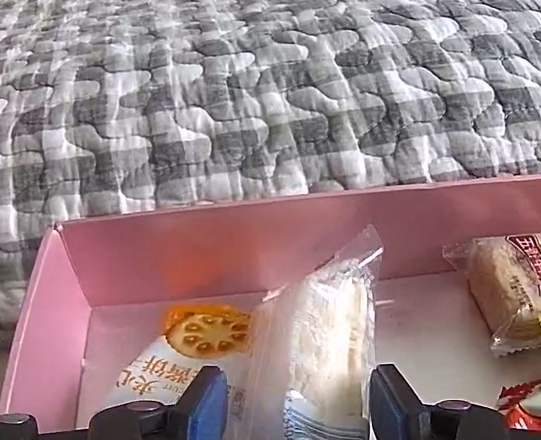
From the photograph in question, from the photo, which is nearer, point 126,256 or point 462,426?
point 462,426

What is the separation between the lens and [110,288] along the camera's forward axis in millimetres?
227

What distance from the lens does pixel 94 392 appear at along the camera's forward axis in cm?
20.3

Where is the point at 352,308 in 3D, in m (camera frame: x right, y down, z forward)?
(0.020, 0.022, 0.149)

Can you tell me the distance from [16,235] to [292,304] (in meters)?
0.146

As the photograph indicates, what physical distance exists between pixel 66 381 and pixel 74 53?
190 mm

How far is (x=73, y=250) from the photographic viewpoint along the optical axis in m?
0.213

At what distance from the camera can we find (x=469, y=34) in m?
0.268

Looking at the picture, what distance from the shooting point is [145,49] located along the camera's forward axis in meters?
0.299

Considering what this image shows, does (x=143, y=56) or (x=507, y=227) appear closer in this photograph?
(x=507, y=227)

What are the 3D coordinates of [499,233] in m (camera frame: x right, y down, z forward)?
(0.090, 0.005, 0.225)

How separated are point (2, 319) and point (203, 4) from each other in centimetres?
22.2

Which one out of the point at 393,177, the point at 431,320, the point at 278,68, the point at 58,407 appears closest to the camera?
the point at 58,407

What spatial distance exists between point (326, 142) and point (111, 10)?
216 millimetres

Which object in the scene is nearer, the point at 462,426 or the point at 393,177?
the point at 462,426

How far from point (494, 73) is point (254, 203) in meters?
0.131

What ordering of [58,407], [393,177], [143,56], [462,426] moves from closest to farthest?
[462,426] < [58,407] < [393,177] < [143,56]

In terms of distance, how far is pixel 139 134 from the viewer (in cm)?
25.4

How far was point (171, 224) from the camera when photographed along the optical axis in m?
0.211

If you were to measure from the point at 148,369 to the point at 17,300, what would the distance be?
0.081 m

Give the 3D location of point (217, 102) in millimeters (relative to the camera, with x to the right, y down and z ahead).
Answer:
(-23, -51, 258)

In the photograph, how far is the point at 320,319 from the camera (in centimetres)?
14.4

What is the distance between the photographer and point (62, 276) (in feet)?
0.681
